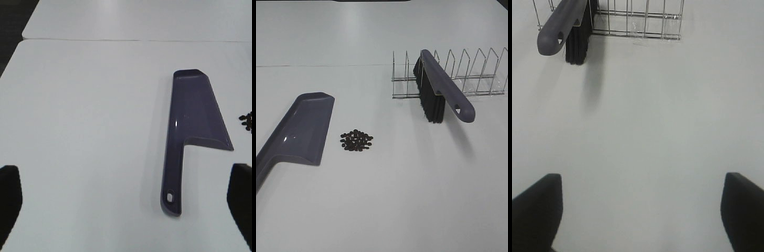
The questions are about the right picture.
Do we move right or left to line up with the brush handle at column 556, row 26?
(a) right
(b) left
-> (b)
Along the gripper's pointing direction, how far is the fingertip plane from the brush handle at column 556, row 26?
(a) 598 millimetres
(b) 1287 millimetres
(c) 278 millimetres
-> (c)
